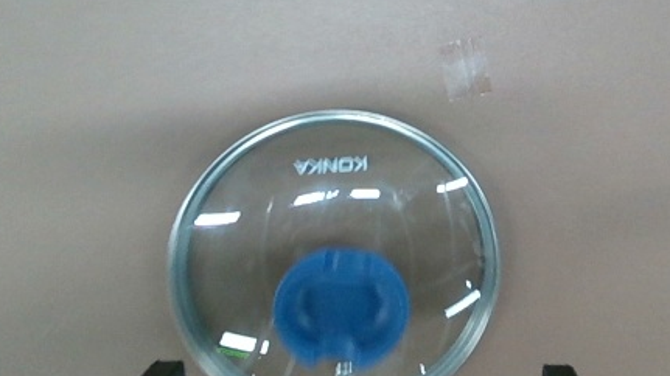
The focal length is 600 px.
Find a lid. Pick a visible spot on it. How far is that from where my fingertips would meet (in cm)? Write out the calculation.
Where the fingertips would meet: at (366, 375), depth ≈ 16.4 cm
Lid: at (335, 264), depth ≈ 28.3 cm
Forward = object depth − fingertip depth = 28.3 − 16.4 = 11.9 cm
Right of the fingertips ≈ -2.2 cm
Down from the fingertips ≈ -0.7 cm
Total distance = √(forward² + right² + down²) = √(11.9² + (-2.2)² + (-0.7)²) = 12.1 cm
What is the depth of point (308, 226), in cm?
31.9
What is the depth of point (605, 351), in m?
0.35
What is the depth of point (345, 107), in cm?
31.2
